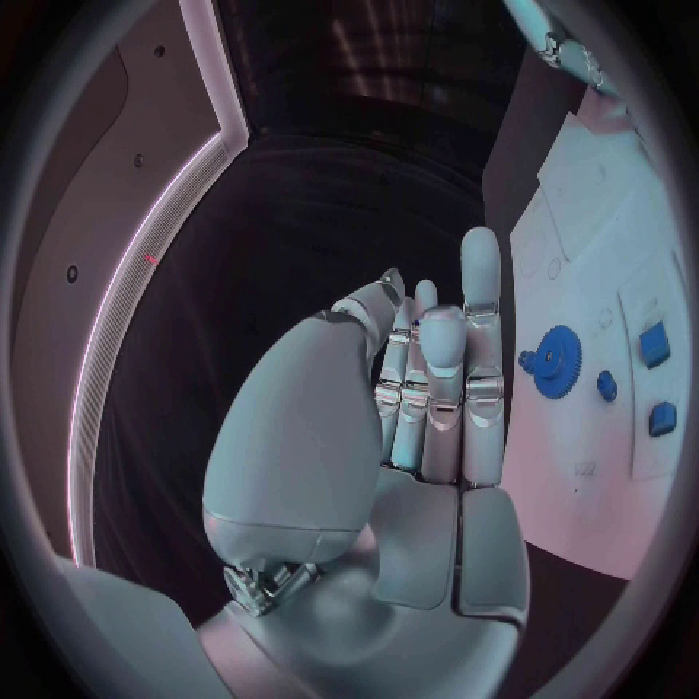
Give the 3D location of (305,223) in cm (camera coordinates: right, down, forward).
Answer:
(-19.5, -41.8, 74.2)

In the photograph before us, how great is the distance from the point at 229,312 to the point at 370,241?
57.6 centimetres

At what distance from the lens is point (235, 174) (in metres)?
0.969

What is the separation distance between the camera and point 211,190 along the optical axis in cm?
96.5

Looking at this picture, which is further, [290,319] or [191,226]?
[191,226]

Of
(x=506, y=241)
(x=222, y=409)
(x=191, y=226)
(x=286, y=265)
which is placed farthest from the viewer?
(x=191, y=226)

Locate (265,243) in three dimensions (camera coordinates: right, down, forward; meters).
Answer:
(-0.362, -0.355, 0.738)

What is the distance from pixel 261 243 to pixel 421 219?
2.181ft

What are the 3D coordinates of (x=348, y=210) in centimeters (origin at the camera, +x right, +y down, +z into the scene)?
(-1.5, -45.9, 73.9)

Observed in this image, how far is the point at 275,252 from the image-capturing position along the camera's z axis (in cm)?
71.7

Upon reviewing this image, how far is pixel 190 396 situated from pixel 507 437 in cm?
91.0

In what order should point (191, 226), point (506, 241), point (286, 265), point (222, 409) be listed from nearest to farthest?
point (506, 241)
point (222, 409)
point (286, 265)
point (191, 226)

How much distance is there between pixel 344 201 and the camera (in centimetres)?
75.7

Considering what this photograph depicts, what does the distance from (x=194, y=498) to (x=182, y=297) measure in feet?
2.341

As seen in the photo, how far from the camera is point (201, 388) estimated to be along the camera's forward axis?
600mm

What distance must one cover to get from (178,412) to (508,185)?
1193 mm

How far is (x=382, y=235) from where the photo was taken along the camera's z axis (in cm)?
68.8

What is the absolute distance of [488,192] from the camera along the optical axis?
436 mm

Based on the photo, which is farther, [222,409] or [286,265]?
[286,265]

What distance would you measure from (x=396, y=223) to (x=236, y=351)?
0.704 metres

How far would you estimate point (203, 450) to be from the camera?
53.7 cm

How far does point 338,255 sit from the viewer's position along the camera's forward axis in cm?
67.8
